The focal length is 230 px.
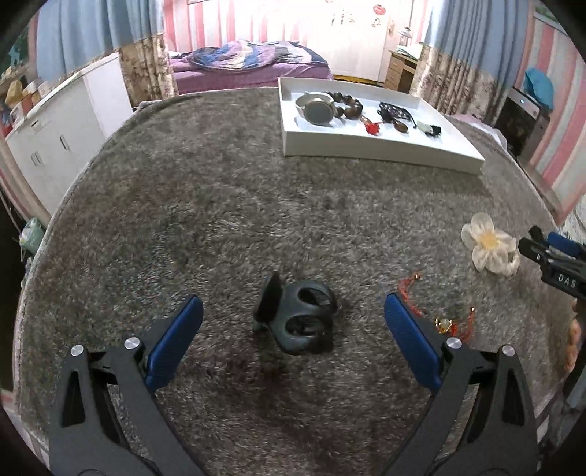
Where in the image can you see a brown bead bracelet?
[347, 100]

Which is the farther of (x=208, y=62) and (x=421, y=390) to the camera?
(x=208, y=62)

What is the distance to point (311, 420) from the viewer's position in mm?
104

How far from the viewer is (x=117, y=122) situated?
2.585 feet

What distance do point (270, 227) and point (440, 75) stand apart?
1.828 m

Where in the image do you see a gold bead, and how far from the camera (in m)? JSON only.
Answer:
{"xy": [444, 327], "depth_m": 0.137}

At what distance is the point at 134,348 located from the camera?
6.1 cm

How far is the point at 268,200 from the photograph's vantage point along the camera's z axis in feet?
0.690

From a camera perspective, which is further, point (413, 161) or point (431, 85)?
point (431, 85)

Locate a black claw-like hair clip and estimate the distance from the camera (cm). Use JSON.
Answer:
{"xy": [296, 318], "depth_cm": 11.6}

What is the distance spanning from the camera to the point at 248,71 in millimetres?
1641

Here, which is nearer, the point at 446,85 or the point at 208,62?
the point at 446,85

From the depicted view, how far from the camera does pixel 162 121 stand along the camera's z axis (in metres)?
0.317

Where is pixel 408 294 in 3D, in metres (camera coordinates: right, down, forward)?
(0.093, 0.049, 0.160)

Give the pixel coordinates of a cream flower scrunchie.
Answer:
[489, 247]

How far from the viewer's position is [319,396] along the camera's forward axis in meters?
0.115

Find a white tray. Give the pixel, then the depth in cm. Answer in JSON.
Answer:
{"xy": [381, 148], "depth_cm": 24.9}

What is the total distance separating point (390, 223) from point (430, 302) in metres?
0.084

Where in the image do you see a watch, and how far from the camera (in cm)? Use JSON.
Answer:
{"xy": [316, 107], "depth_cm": 27.9}

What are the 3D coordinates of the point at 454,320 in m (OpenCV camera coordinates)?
(0.136, 0.073, 0.145)

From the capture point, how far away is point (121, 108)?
785 mm

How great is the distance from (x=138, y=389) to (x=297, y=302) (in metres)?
0.090

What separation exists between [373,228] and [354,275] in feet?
0.178
